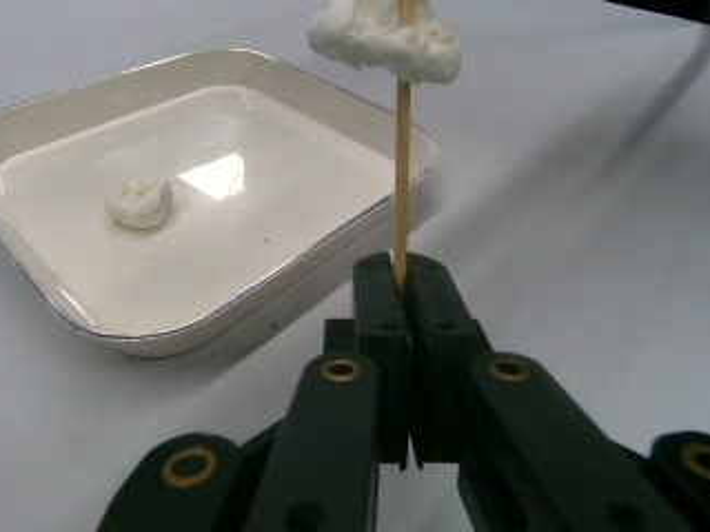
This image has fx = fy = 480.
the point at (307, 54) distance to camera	11.8 inches
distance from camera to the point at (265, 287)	5.5 inches
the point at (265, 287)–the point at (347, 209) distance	2.4 inches
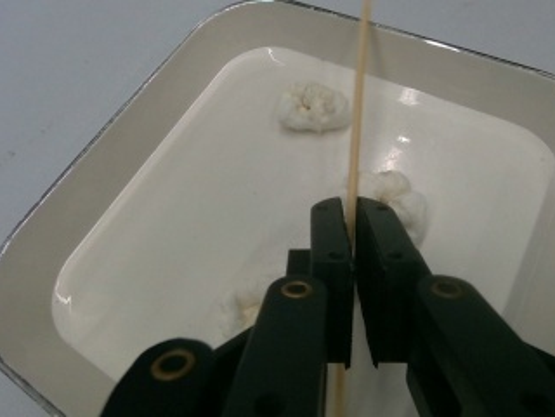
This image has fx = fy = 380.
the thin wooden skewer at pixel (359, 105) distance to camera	5.4 inches
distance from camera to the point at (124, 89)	6.6 inches
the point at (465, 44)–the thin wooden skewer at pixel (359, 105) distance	2.1 inches
